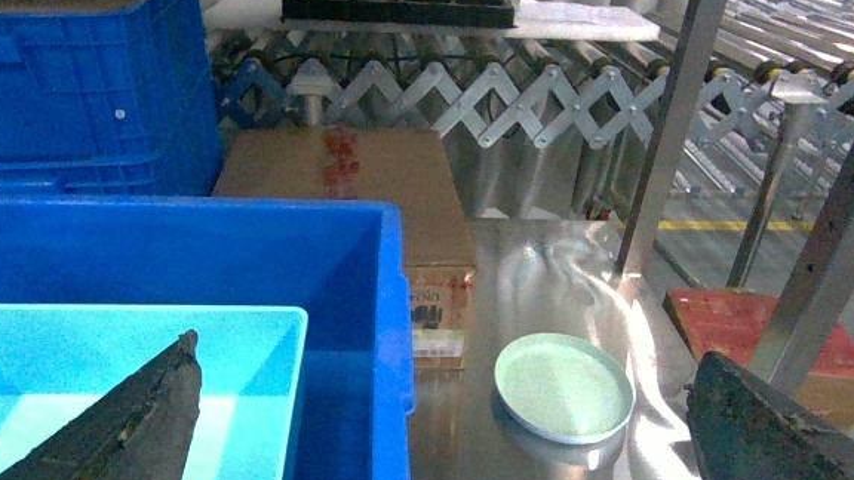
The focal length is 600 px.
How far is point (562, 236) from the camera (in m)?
1.093
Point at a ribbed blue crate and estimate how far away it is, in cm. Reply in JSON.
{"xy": [70, 104], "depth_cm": 62.6}
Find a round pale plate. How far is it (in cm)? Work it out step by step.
Pixel: (561, 385)
Edges: (502, 353), (624, 423)
Size in pixels = √((624 − 502)² + (423 − 353)²) = 141 px
Physical size ≈ 17.9 cm
Distance from the camera = focal length × physical size ÷ size in pixels = 600 × 17.9 ÷ 141 = 76.2 cm
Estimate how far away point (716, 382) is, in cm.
9.2
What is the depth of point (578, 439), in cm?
73.8
